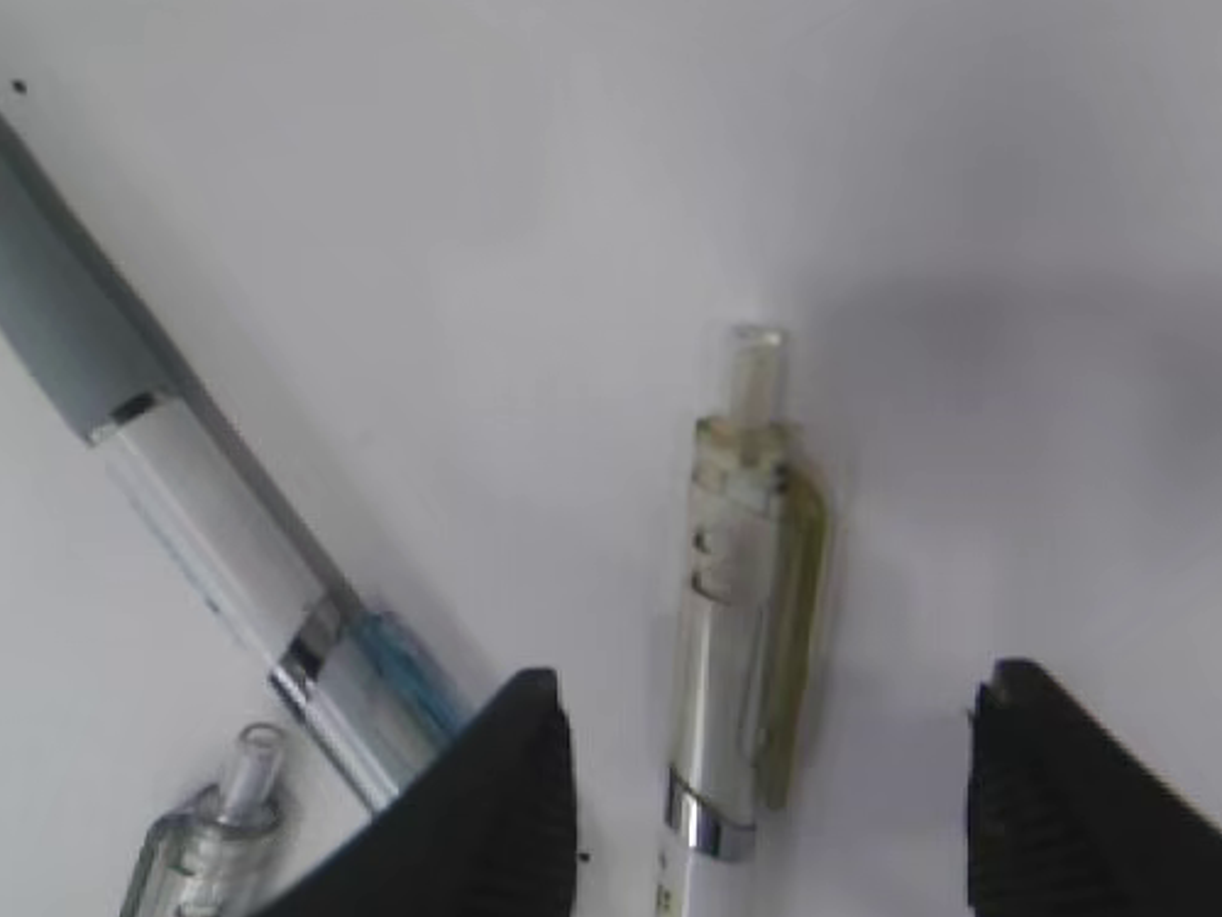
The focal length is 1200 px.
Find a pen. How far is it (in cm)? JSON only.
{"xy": [756, 504], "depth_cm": 13.9}
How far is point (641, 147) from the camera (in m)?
0.135
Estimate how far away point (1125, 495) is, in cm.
13.9
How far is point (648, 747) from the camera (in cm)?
15.4
